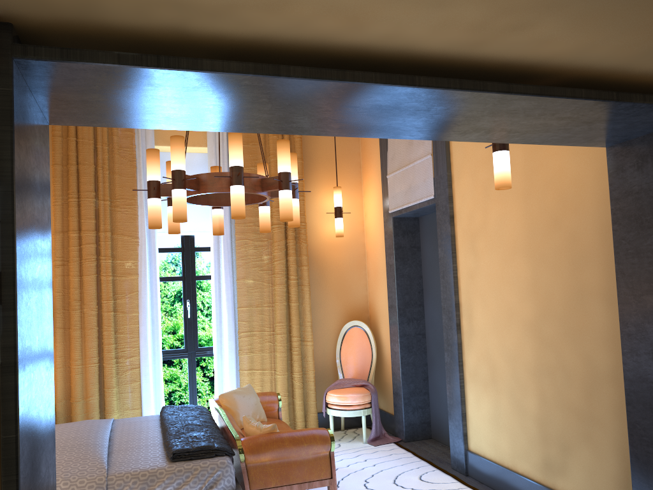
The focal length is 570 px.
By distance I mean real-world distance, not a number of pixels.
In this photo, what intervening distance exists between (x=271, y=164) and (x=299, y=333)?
5.72 feet

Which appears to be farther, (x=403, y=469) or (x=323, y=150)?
(x=323, y=150)

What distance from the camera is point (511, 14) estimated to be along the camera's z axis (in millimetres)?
1512

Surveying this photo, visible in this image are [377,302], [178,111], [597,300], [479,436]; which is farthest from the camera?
[377,302]

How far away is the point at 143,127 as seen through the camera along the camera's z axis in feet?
6.75

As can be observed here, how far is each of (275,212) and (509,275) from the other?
2673 millimetres

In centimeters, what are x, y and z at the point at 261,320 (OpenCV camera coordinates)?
(-66, 64, 572)

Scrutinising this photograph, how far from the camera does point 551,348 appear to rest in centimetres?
346

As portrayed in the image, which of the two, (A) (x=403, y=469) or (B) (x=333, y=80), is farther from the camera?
(A) (x=403, y=469)

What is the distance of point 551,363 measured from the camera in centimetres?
346

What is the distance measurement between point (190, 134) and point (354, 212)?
1.93 m

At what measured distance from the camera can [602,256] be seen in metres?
3.05

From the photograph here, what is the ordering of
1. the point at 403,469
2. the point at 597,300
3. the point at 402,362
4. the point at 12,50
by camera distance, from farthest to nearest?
the point at 402,362 > the point at 403,469 > the point at 597,300 > the point at 12,50

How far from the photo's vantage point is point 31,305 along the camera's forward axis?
5.14 feet

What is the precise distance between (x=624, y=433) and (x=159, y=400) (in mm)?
4027

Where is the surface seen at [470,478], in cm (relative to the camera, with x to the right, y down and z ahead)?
(110, 169, 431)

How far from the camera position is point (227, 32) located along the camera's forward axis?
1535 millimetres

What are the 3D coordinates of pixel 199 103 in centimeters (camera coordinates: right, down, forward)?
(-41, -49, 183)

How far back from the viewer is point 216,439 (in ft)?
11.7

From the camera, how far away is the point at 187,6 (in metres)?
1.39

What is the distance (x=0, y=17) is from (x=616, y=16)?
1.61m

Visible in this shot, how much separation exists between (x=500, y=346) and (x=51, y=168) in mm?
4192

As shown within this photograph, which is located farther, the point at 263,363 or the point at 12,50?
the point at 263,363
